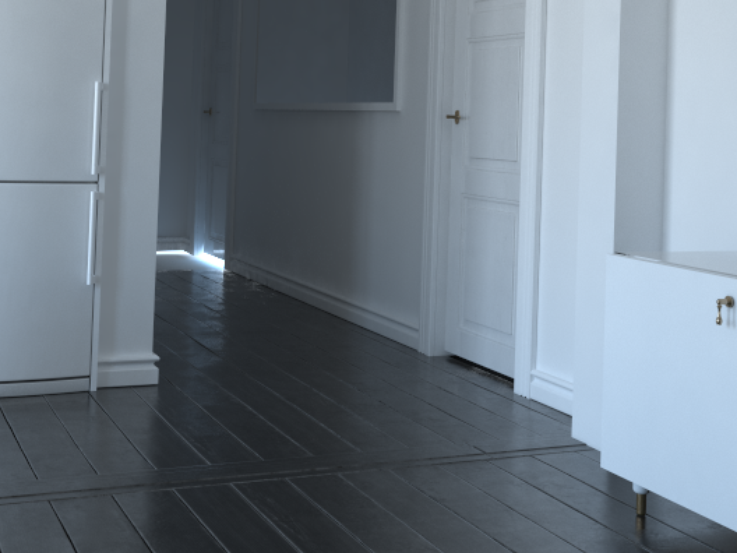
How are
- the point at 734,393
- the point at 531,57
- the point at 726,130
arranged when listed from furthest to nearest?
the point at 531,57 > the point at 726,130 > the point at 734,393

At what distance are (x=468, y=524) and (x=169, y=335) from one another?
3.02 metres

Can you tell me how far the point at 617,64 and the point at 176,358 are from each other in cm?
255

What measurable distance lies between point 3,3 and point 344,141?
8.62 feet

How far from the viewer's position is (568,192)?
4766 millimetres

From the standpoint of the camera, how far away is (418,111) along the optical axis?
19.7 feet

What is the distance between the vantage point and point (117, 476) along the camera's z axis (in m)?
3.83

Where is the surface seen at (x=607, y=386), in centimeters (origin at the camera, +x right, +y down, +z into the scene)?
(69, 31, 359)

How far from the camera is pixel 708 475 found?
319cm

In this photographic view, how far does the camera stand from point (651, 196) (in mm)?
4193

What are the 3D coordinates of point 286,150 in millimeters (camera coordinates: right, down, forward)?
(-518, -799, 7774)

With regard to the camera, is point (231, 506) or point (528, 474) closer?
point (231, 506)

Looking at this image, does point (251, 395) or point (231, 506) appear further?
point (251, 395)

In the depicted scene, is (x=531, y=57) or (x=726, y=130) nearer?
(x=726, y=130)

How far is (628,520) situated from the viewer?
357 cm

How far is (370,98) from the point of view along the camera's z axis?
6.48 metres

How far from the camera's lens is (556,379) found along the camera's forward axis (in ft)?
16.0

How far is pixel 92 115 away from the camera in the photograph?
15.8 feet

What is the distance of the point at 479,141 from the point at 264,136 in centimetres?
293

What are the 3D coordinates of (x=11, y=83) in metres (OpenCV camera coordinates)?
(-1.36, -0.73, 4.65)

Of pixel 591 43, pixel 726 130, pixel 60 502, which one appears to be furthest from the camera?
pixel 591 43

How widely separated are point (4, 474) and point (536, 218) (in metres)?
2.24

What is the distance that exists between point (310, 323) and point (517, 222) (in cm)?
180
